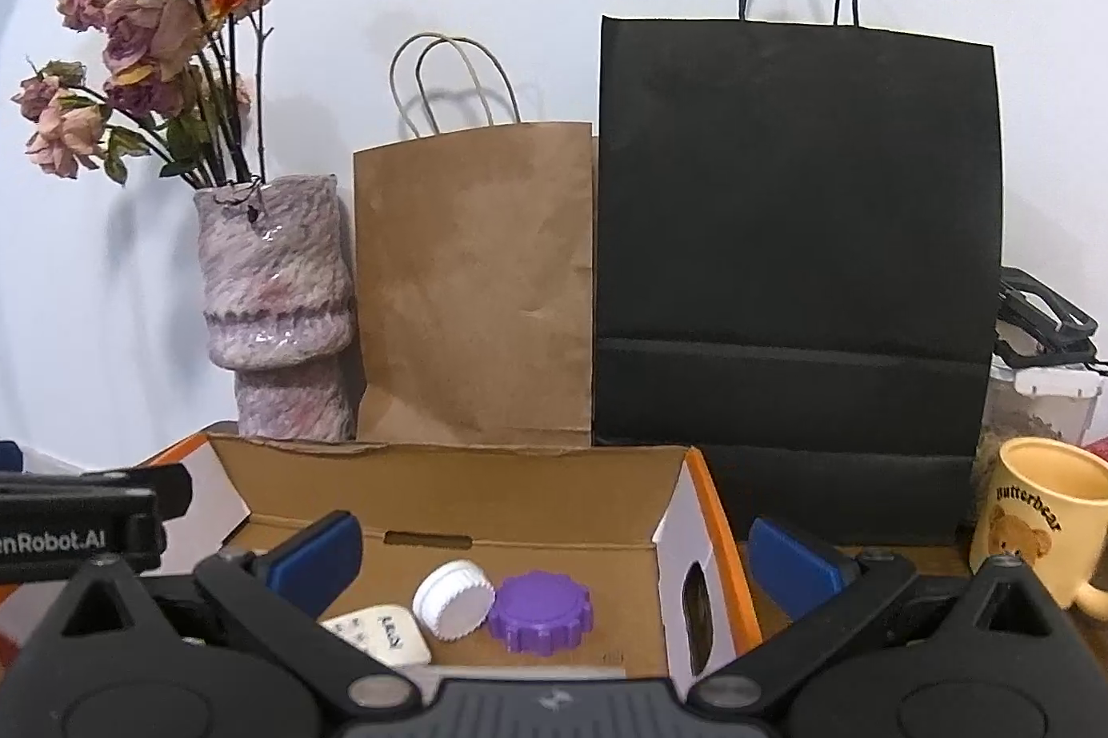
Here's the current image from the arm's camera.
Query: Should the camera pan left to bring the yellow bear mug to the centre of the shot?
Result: no
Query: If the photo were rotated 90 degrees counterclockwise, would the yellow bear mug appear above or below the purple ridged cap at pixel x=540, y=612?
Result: above
